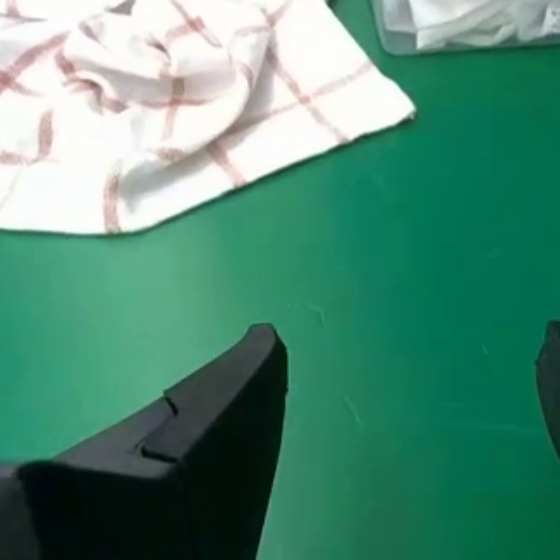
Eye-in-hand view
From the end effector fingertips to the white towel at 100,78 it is 25.2 cm.
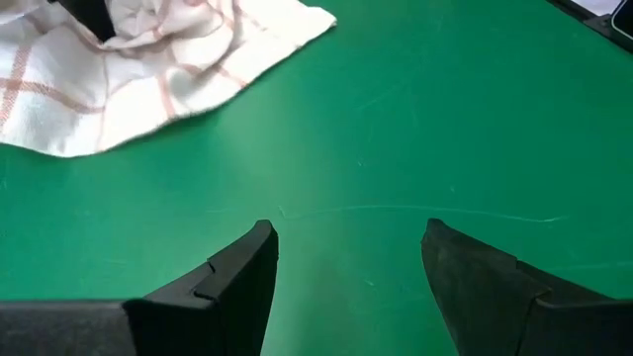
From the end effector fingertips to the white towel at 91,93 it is 23.7 cm.
